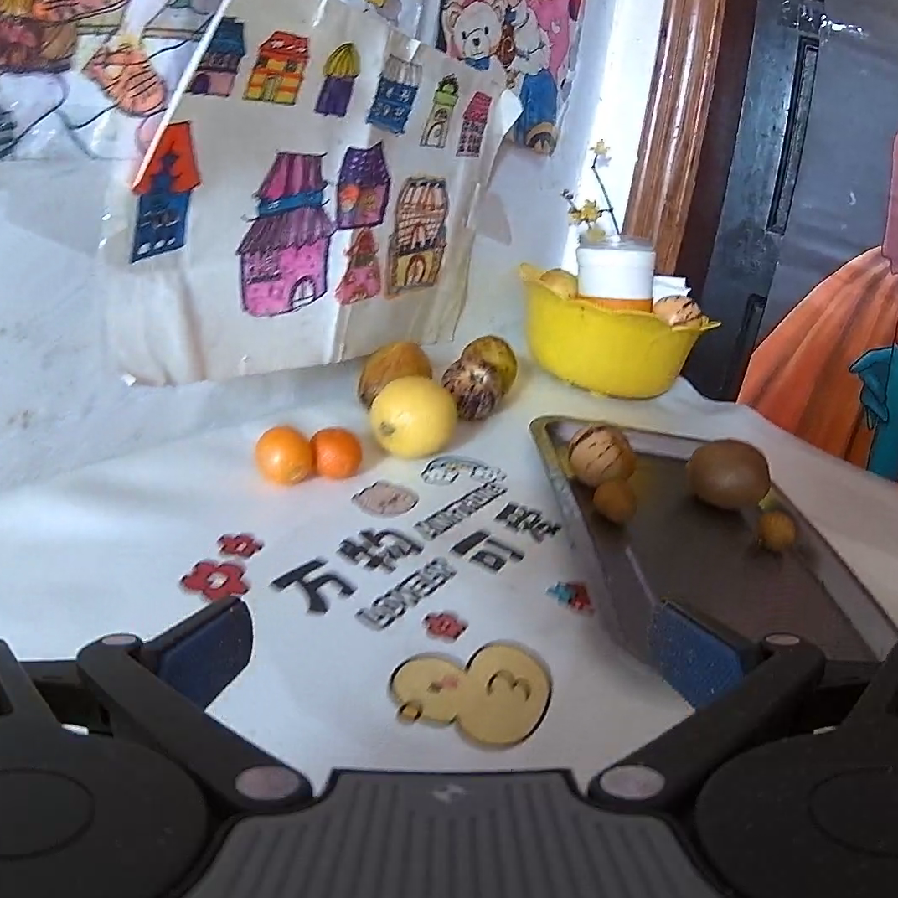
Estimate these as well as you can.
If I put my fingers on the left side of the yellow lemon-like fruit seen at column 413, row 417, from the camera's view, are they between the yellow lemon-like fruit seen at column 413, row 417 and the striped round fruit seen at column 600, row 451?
No
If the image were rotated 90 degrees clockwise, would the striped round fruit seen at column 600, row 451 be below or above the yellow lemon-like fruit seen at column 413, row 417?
Below
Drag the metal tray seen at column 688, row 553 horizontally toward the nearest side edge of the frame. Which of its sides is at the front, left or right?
Right
